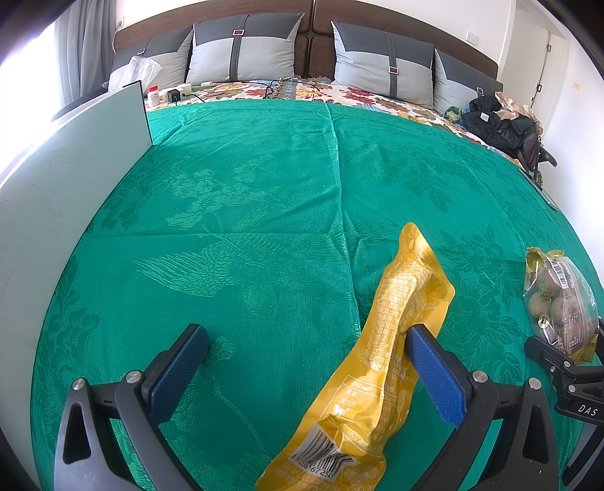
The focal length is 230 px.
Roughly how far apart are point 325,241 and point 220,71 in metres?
1.17

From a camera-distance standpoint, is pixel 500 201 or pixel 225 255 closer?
pixel 225 255

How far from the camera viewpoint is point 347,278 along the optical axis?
0.14 m

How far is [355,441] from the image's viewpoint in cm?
6.6

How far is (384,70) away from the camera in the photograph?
0.81m

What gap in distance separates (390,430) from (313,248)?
4.63 inches

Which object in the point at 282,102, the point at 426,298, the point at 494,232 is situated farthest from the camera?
the point at 282,102

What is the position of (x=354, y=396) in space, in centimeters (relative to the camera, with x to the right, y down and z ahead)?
(2.0, 5.6, 8.2)

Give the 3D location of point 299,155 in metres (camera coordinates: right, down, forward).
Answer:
(-0.006, -0.111, 0.231)

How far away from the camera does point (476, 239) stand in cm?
18.2

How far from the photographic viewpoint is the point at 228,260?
5.63 inches

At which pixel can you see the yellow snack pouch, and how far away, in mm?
[381, 355], 90 mm

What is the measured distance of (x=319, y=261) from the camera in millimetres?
148

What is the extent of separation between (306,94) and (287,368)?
0.87 meters

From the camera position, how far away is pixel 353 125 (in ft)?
1.02

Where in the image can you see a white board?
(56, 196)

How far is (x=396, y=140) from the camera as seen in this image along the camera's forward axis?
300 millimetres

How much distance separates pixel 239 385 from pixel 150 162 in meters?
0.26

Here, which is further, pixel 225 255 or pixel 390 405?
pixel 225 255
